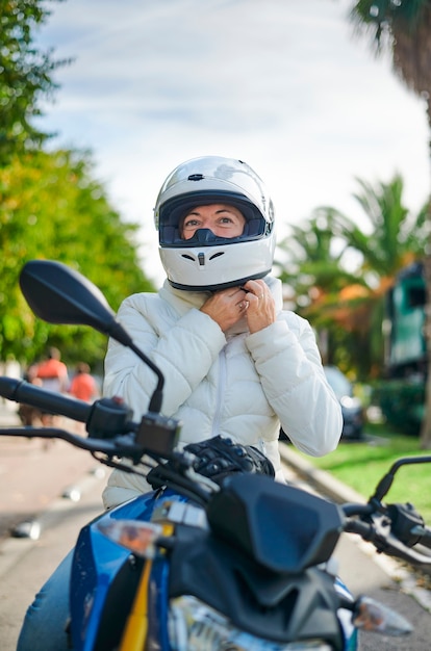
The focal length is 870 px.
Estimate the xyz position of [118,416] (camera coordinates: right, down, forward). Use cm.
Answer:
(-21, 19, 187)

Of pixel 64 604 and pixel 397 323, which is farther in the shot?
pixel 397 323

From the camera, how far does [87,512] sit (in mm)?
8750

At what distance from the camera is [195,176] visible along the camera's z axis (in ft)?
9.37

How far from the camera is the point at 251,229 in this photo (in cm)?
295

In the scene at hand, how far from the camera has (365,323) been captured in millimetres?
35250

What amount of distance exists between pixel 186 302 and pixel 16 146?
7178mm

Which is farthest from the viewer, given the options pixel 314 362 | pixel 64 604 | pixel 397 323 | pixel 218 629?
pixel 397 323

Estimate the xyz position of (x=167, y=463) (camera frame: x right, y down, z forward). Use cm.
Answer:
(-11, 31, 198)

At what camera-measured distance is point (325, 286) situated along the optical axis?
38.8 m

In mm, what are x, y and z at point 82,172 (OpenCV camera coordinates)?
(-5038, -5828, 33188)

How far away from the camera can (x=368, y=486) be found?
1033 cm

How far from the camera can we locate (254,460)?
2.27m

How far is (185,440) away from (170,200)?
83cm

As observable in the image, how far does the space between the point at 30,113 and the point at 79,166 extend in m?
23.4

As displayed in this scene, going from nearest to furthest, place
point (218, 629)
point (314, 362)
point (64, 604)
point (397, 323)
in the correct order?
1. point (218, 629)
2. point (64, 604)
3. point (314, 362)
4. point (397, 323)

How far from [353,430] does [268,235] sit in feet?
58.5

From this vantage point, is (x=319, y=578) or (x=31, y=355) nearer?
(x=319, y=578)

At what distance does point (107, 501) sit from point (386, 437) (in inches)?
793

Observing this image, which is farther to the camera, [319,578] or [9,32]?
[9,32]

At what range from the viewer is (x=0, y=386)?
2018 mm

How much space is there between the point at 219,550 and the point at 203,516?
0.37ft

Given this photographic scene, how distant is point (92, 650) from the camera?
1.78 meters
